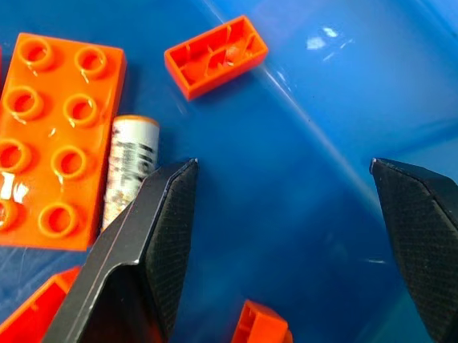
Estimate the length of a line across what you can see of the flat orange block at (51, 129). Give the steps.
Physical span ≈ 6.2 cm
Endpoints: (32, 247), (67, 40)
Span in pixels = √((67 - 32)² + (247 - 40)²) = 210 px
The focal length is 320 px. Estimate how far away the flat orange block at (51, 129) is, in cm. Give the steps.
Depth = focal length · physical span / span in pixels = 320 · 6.2 / 210 = 9.4 cm
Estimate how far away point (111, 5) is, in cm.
11.8
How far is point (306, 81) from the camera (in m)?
0.118
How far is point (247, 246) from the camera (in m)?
0.106
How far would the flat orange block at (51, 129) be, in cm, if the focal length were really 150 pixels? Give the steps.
Depth = focal length · physical span / span in pixels = 150 · 6.2 / 210 = 4.4 cm
